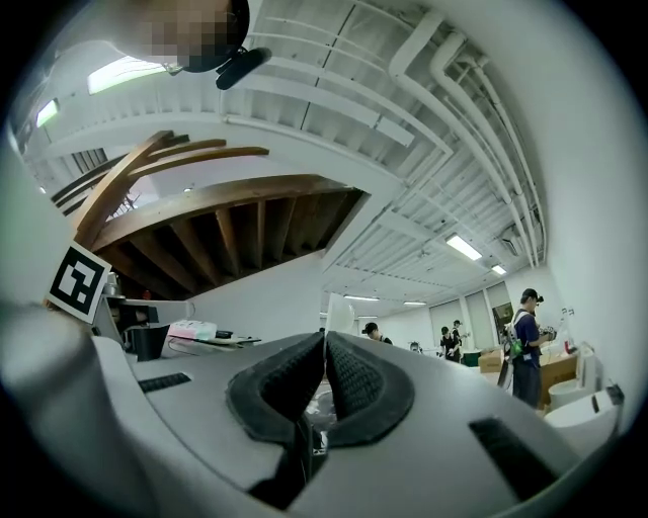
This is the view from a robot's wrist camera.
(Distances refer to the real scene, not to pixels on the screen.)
How long would a straight line from the point at (280, 188) to the point at (288, 239) be? Approximately 0.95 metres.
How far from the camera would you say the point at (295, 293) is? Approximately 2.08 metres.
Of the two, the point at (348, 267) and the point at (280, 188), which one is farther back? The point at (348, 267).
Quick one: depth of the point at (288, 239)? Approximately 1.88 metres.
